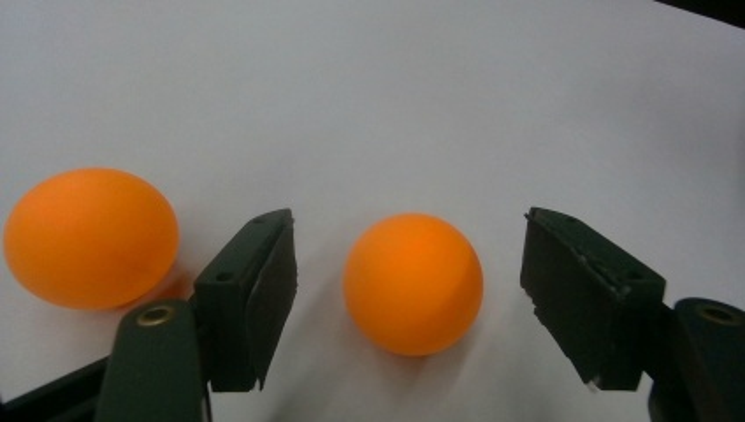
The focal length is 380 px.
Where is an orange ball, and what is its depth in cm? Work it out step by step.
Position in the image: (92, 225)
Endpoints: (91, 169), (91, 308)
Apparent size = 308 − 169 = 139 px
Physical size ≈ 3.7 cm
Depth = focal length × physical size ÷ apparent size = 380 × 3.7 ÷ 139 = 10.1 cm
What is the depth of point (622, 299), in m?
0.07
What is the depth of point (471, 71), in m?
0.23
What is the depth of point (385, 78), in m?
0.21
